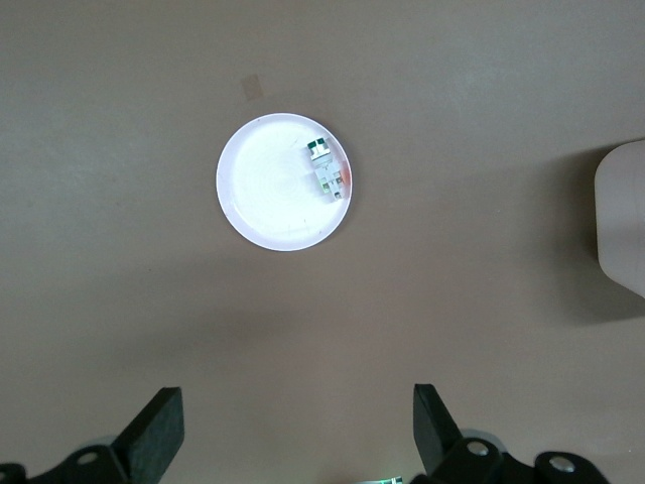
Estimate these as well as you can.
Estimate the true distance between point x=102, y=139 and point x=252, y=117. I need it in cm. Roughly is fine.
Answer: 21 cm
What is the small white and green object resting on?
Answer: a round white plate
Report the point-to-point distance between point x=565, y=267 and the point located at x=263, y=193. I need it in cm. Roughly is fine.
Answer: 45 cm
Estimate how far from the lens the point located at x=263, y=193 is. I need it in cm. Roughly is fine.
Answer: 55 cm
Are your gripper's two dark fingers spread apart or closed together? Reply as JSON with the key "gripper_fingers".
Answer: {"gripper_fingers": "spread apart"}
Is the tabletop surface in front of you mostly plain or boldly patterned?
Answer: mostly plain
